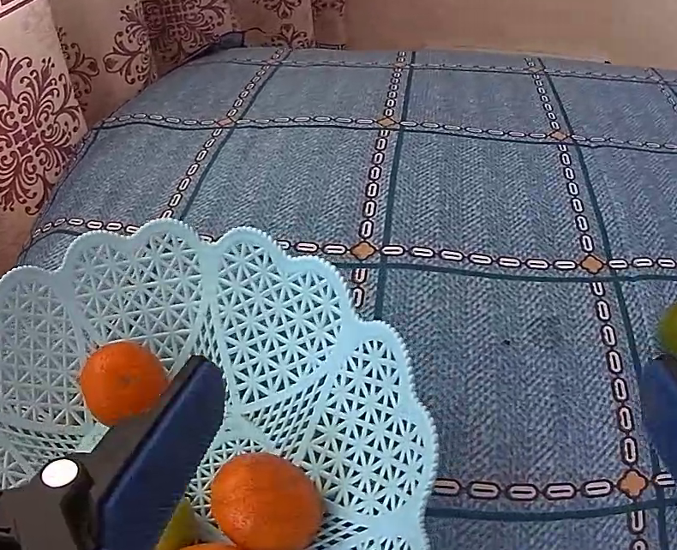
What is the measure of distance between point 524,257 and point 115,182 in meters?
0.273

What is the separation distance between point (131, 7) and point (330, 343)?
1.290 feet

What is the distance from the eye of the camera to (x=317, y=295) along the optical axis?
212mm

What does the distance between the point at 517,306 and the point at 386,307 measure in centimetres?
6.6

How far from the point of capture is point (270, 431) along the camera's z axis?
21.6cm

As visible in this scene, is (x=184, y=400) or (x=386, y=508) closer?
(x=184, y=400)

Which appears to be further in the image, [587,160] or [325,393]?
[587,160]

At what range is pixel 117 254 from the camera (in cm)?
23.2

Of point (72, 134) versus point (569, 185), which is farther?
point (72, 134)

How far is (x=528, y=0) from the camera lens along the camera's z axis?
36.04 inches

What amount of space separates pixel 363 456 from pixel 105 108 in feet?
1.408

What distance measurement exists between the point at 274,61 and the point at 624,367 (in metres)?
0.418

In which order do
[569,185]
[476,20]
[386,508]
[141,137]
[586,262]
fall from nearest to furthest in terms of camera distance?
[386,508] → [586,262] → [569,185] → [141,137] → [476,20]

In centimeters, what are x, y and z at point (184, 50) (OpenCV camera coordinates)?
(-19.0, -25.6, 56.5)

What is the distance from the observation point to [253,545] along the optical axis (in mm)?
160

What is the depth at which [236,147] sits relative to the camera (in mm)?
363

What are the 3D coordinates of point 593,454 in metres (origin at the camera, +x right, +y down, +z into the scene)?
(0.103, 0.079, 0.195)

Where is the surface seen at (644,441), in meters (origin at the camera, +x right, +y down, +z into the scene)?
(0.128, 0.076, 0.192)

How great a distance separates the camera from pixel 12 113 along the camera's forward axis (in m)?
0.328

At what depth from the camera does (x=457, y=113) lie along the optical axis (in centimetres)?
38.0

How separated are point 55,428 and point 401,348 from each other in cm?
16.6

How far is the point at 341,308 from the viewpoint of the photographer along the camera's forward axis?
0.203 m

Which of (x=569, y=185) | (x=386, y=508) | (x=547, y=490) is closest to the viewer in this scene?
(x=386, y=508)
